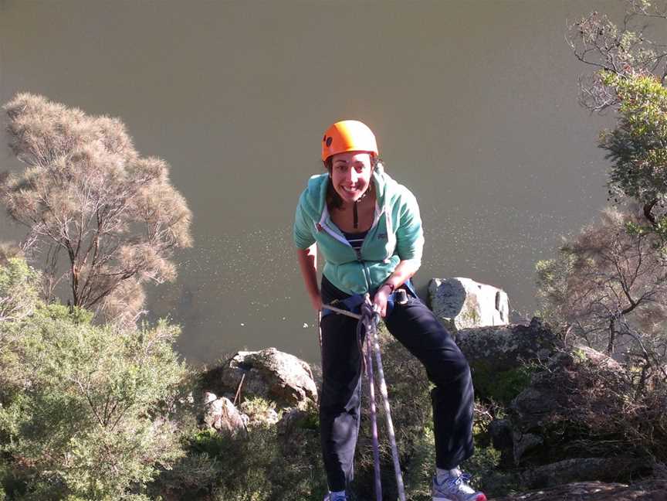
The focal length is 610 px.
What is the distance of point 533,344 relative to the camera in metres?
5.43

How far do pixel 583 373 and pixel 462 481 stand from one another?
1.96m

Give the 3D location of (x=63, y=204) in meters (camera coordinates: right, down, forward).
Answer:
(-6.05, -1.03, 13.71)

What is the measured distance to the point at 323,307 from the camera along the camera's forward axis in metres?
2.71

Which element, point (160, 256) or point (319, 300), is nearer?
point (319, 300)

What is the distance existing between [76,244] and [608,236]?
11.6m

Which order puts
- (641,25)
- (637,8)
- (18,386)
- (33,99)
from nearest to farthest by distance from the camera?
1. (18,386)
2. (637,8)
3. (641,25)
4. (33,99)

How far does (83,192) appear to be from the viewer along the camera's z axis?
46.6ft

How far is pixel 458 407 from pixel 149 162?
1402 cm

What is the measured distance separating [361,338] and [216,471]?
132 inches

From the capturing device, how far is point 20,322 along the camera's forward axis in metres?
7.99

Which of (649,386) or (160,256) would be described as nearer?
(649,386)

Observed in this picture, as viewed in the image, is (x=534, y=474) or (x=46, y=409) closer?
(x=534, y=474)

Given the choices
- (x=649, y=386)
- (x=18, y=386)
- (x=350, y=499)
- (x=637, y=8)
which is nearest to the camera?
(x=350, y=499)

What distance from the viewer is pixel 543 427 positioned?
4.13m

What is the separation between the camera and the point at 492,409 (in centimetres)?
506

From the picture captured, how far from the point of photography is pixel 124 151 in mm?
15391

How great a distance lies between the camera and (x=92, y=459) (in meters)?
4.66

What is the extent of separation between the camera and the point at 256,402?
26.2ft

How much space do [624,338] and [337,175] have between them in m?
8.49

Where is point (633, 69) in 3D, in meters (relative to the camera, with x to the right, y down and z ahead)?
(3.54, -2.14, 7.23)

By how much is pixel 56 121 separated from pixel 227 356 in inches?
281

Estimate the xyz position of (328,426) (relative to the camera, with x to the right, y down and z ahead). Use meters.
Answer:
(-0.02, 0.75, 2.62)
